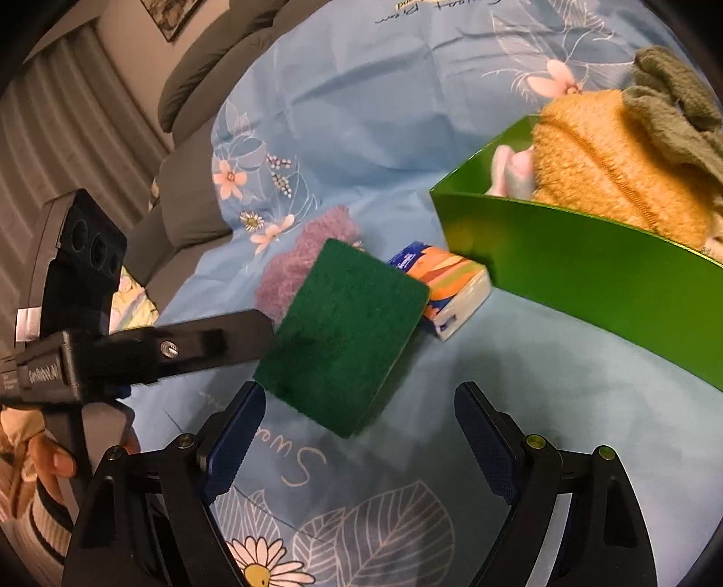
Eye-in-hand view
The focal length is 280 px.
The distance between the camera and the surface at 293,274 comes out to 0.207 m.
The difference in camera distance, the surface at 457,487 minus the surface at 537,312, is -0.042 m.
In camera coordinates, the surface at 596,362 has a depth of 0.105 m.
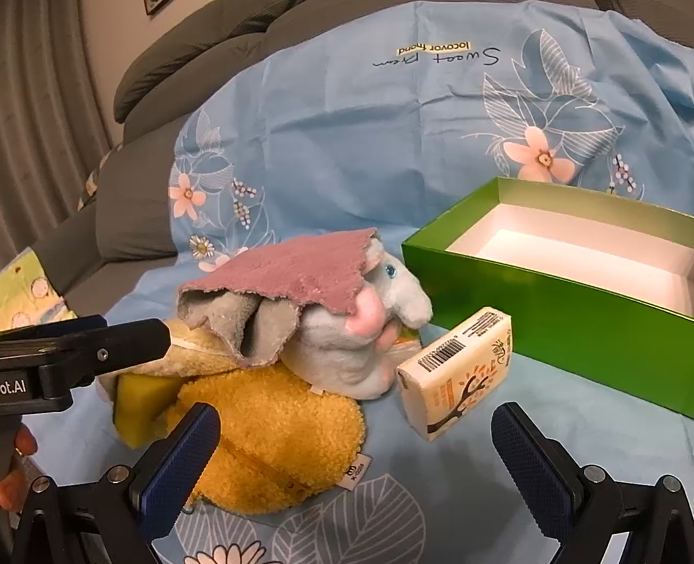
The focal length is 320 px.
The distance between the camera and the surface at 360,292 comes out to 0.150 m.
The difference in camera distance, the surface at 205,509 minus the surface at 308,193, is -0.324 m.
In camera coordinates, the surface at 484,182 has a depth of 0.349 m.
